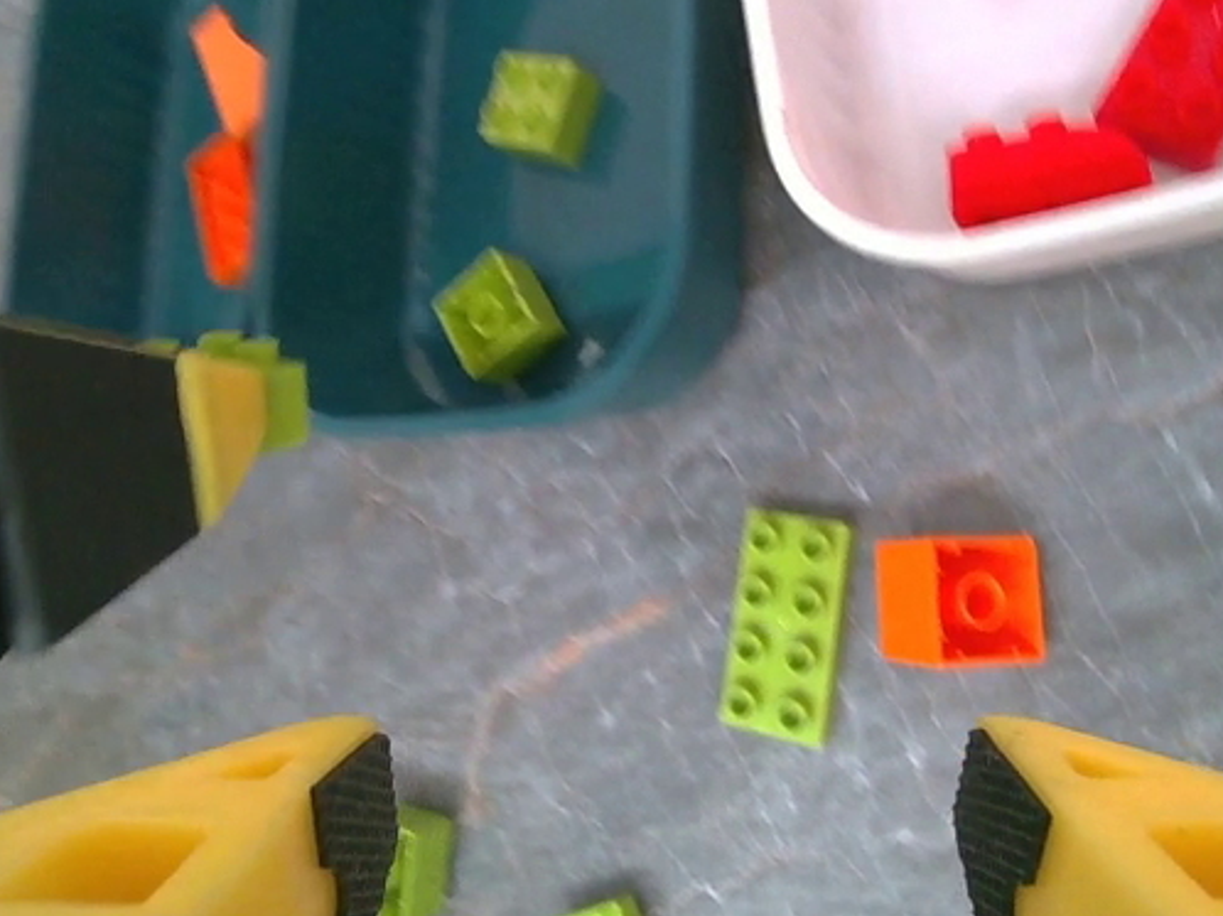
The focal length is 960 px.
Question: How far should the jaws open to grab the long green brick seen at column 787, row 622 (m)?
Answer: Approximately 0.033 m.

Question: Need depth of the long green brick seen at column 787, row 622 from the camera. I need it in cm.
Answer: About 27.7 cm.

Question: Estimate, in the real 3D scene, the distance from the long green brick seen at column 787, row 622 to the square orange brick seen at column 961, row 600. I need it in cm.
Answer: Approximately 5.5 cm.

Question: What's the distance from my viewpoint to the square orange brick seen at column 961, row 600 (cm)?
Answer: Depth: 24.3 cm.

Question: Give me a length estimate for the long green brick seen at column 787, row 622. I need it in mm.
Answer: I make the long green brick seen at column 787, row 622 about 65 mm.

